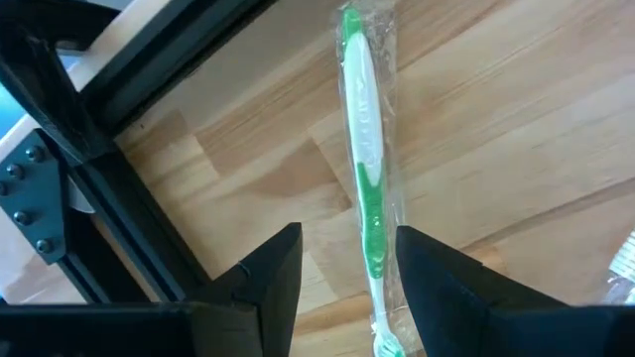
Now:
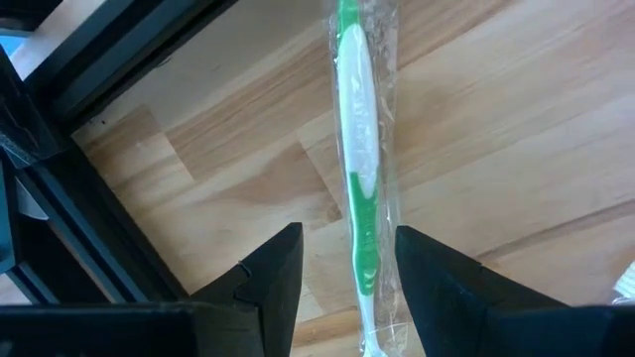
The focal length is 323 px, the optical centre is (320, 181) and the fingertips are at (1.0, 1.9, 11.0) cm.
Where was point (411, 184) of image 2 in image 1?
[414, 174]
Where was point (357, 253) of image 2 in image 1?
[366, 239]
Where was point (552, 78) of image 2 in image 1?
[537, 73]
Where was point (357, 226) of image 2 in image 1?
[365, 213]
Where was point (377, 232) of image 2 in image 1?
[384, 218]
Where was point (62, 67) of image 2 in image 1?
[110, 79]
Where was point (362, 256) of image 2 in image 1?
[371, 241]
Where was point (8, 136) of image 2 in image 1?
[67, 139]
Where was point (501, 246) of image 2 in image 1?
[499, 230]
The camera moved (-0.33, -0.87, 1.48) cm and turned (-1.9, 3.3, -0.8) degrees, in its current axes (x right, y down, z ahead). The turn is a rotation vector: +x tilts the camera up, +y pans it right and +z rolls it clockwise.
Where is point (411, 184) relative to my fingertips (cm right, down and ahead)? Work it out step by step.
In image 1: (414, 174)
Lens distortion: small
Corrected for the turn = (414, 174) rotated by (1.9, -3.3, 0.8) degrees = (394, 165)
Parallax in y = 165 − 184 = -19 px
Pixels from centre = 165 − 181 = -16 px
Depth = (focal length × move down − pixels from centre × move ahead) ÷ parallax = (323 × (-0.87) − (-16) × 1.48) ÷ (-19) = (-281.01 − (-23.68)) ÷ (-19) = -257.33 ÷ (-19) = 13.5 cm
Right of the camera = (x − centre x) × depth ÷ focal length = (411 − 320) × 13.5 ÷ 323 = 3.8 cm
Down from the camera = (y − centre y) × depth ÷ focal length = (184 − 181) × 13.5 ÷ 323 = 0.1 cm
Offset = (right, down, depth) − fingertips = (3.8, 0.1, 13.5) − (1.0, 1.9, 11.0) = (2.8, -1.8, 2.5) cm
Between the fingers? no
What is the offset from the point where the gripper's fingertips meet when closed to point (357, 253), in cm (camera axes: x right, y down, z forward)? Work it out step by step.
In image 1: (366, 239)
Lens distortion: small
Corrected for the turn = (366, 239) rotated by (1.9, -3.3, 0.8) degrees = (346, 228)
Parallax in y = 228 − 253 = -25 px
Pixels from centre = 228 − 181 = 47 px
Depth = (focal length × move down − pixels from centre × move ahead) ÷ parallax = (323 × (-0.87) − 47 × 1.48) ÷ (-25) = (-281.01 − 69.56) ÷ (-25) = -350.57 ÷ (-25) = 14.0 cm
Right of the camera = (x − centre x) × depth ÷ focal length = (357 − 320) × 14.0 ÷ 323 = 1.6 cm
Down from the camera = (y − centre y) × depth ÷ focal length = (253 − 181) × 14.0 ÷ 323 = 3.1 cm
Offset = (right, down, depth) − fingertips = (1.6, 3.1, 14.0) − (1.0, 1.9, 11.0) = (0.6, 1.2, 3.0) cm
Between the fingers? no
